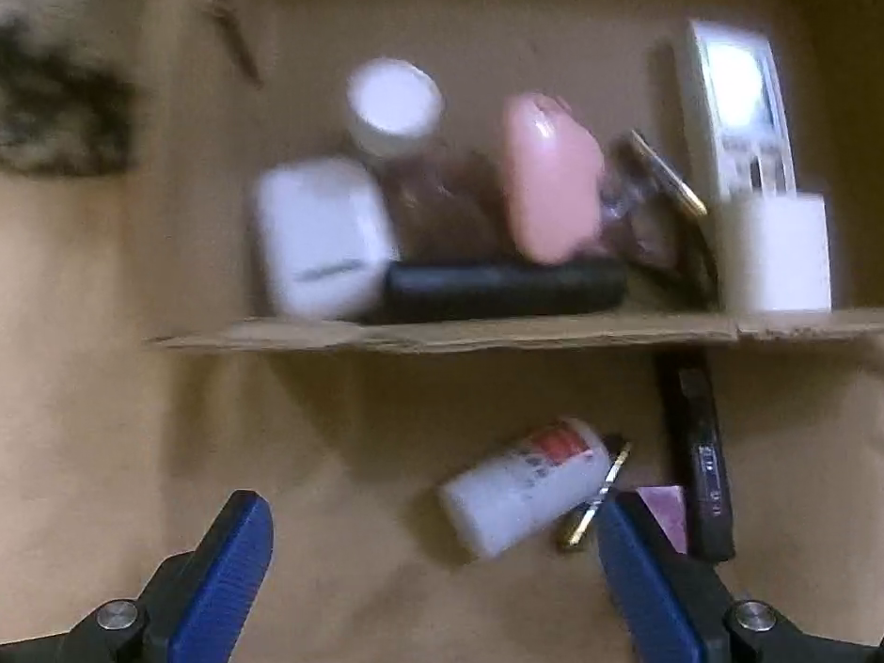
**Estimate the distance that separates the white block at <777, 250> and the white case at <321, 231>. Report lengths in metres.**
0.154

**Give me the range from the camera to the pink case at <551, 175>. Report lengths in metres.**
0.174

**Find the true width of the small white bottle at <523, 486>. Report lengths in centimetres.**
2.5

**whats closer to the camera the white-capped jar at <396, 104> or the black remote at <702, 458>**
white-capped jar

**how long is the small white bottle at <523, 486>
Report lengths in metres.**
0.051

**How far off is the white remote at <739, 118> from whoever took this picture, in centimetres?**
19.9

